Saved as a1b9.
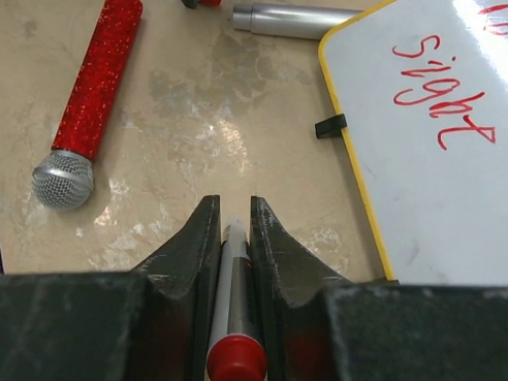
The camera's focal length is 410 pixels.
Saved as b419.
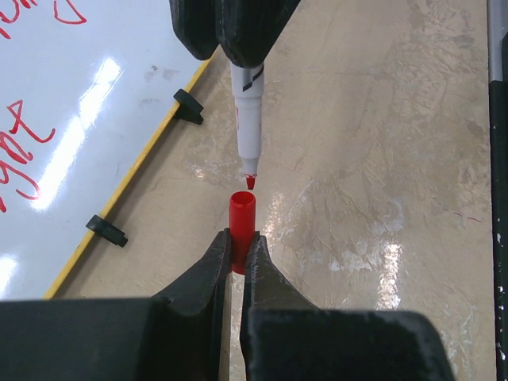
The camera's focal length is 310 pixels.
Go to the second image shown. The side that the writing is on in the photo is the left.
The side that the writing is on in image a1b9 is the right.
